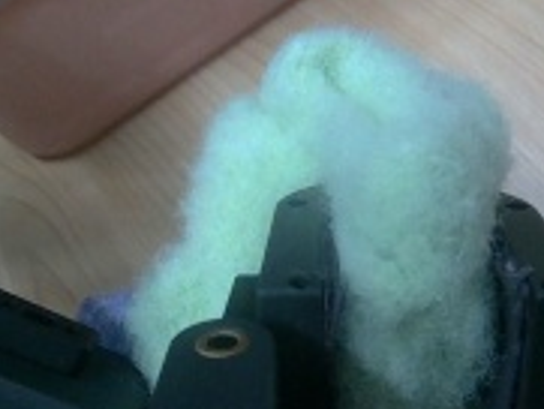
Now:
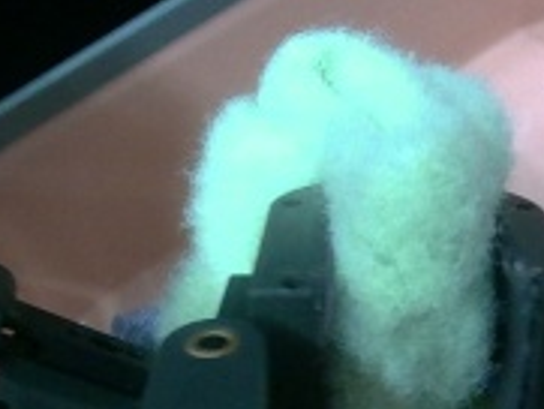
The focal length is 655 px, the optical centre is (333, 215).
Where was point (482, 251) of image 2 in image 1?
moved
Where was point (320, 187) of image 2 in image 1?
moved
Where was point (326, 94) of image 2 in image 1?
moved
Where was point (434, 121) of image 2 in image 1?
moved
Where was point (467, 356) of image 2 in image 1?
moved
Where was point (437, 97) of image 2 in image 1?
moved
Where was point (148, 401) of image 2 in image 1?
on the gripper
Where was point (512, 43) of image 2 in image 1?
out of view
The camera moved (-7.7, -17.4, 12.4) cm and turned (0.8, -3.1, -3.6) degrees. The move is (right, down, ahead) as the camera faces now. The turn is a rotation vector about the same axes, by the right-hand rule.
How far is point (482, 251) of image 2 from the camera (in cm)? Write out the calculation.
In image 1: it moved, so can't triangulate
Depth by eye ≈ 8.6 cm
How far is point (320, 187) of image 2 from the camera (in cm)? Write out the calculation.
In image 1: it moved, so can't triangulate
Depth by eye ≈ 8.9 cm
